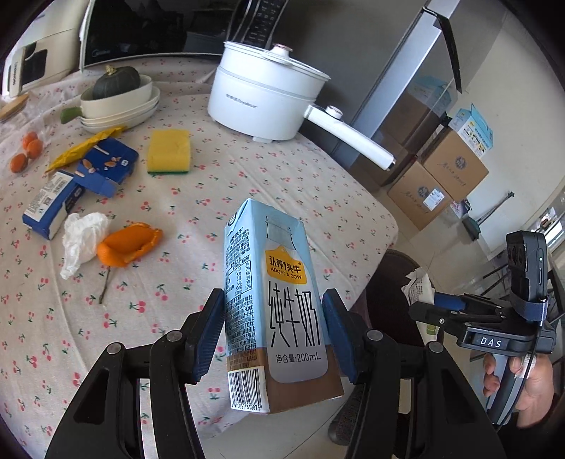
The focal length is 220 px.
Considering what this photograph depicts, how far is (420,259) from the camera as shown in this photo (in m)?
0.999

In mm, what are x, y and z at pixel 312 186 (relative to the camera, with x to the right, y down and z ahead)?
(64, -93, 375)

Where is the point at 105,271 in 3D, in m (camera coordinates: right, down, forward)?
(-0.175, 0.034, 0.170)

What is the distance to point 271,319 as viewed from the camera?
0.089m

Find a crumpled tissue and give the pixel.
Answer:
(83, 240)

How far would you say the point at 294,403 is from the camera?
0.226ft

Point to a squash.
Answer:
(116,83)

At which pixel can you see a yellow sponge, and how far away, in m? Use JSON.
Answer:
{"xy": [168, 150], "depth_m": 0.255}

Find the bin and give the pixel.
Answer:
(392, 279)

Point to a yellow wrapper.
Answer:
(83, 147)

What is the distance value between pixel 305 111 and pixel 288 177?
6.44 inches

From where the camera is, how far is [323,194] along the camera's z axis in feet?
1.219

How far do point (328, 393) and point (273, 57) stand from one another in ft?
1.322

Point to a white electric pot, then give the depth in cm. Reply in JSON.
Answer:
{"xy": [265, 95], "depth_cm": 32.6}

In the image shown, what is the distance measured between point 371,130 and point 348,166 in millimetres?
131

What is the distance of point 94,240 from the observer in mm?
158

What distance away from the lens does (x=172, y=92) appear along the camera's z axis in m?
0.408

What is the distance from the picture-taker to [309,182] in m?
0.379

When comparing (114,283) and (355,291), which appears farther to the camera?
(355,291)

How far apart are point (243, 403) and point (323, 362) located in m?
0.041

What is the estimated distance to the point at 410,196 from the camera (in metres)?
1.109

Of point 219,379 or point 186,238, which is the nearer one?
point 219,379

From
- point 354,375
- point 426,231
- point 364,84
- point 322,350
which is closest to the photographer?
point 354,375
